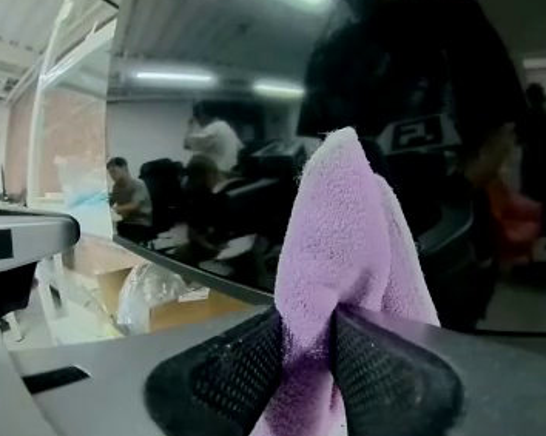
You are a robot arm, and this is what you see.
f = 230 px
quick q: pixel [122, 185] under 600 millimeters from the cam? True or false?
True
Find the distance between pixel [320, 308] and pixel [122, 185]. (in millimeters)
337 millimeters
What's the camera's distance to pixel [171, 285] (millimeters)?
490 millimeters
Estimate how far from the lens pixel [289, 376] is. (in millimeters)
107 millimeters
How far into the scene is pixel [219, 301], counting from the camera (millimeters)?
575 millimeters
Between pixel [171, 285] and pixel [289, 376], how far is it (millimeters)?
448 millimeters
